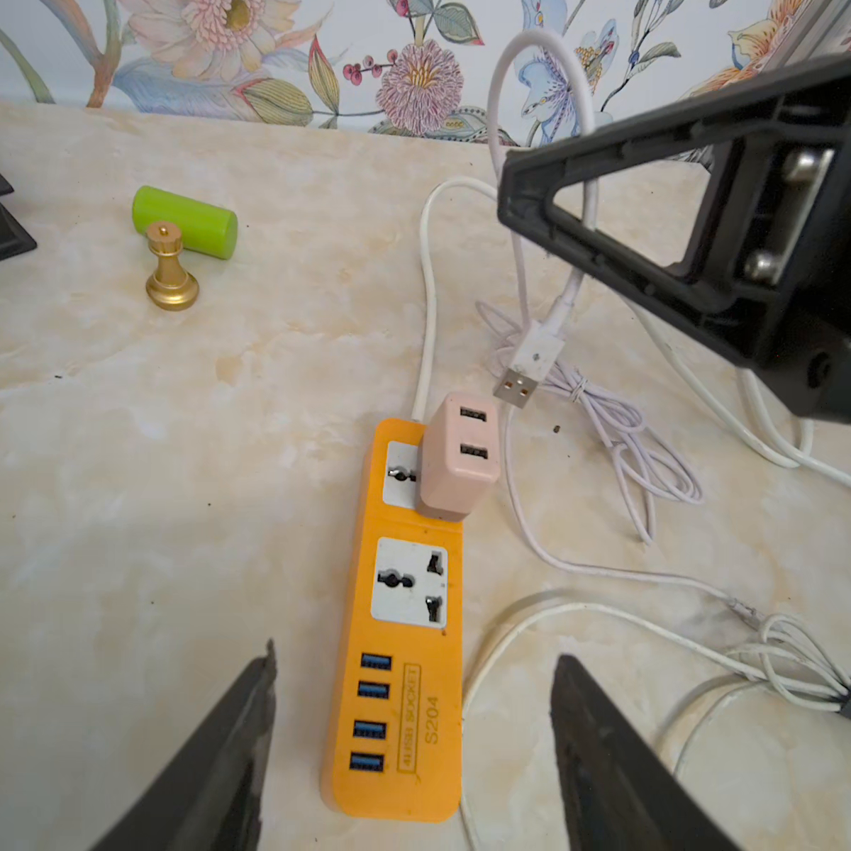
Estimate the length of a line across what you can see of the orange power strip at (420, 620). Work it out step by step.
Physical span ~ 4.9 cm
Edges: (346, 617), (461, 623)
Apparent span = sqrt((461 - 346)**2 + (623 - 617)**2) = 115 px
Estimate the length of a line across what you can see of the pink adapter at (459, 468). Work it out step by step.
Physical span ~ 5.4 cm
Edges: (458, 519), (463, 392)
Apparent span = sqrt((463 - 458)**2 + (519 - 392)**2) = 127 px
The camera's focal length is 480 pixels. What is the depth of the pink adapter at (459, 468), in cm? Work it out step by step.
Depth = focal length * physical span / apparent span = 480 * 5.4 / 127 = 20.4 cm
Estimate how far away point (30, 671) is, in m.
0.19
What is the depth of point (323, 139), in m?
0.44
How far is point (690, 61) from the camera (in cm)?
56.8
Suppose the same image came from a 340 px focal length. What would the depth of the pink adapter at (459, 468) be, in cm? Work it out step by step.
Depth = focal length * physical span / apparent span = 340 * 5.4 / 127 = 14.5 cm
